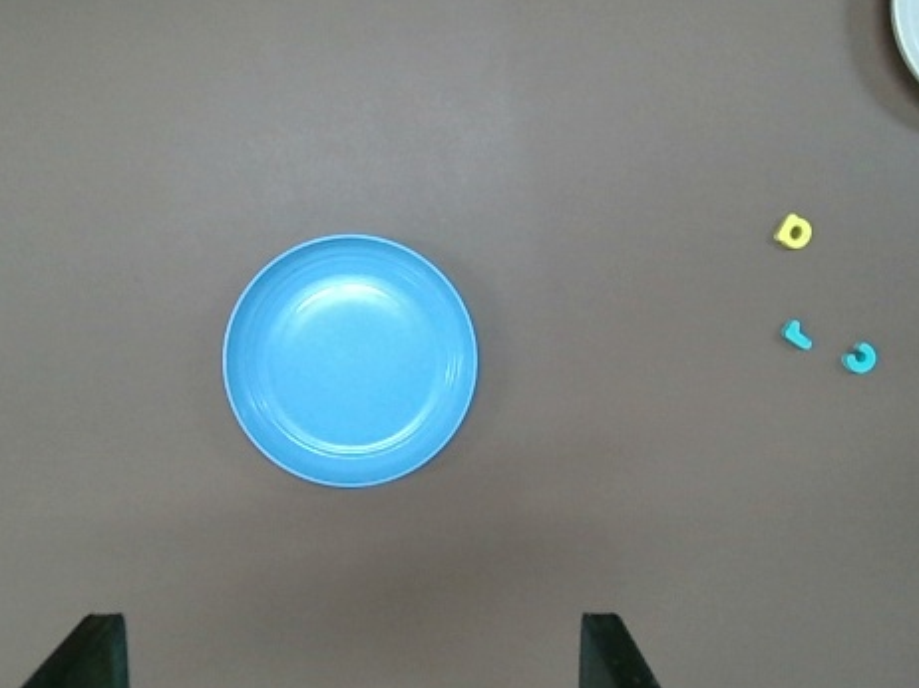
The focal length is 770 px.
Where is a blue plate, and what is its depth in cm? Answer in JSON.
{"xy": [351, 344], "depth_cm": 61.7}
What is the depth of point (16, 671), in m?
0.63
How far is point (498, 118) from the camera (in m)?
0.62
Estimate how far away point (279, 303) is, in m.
0.61
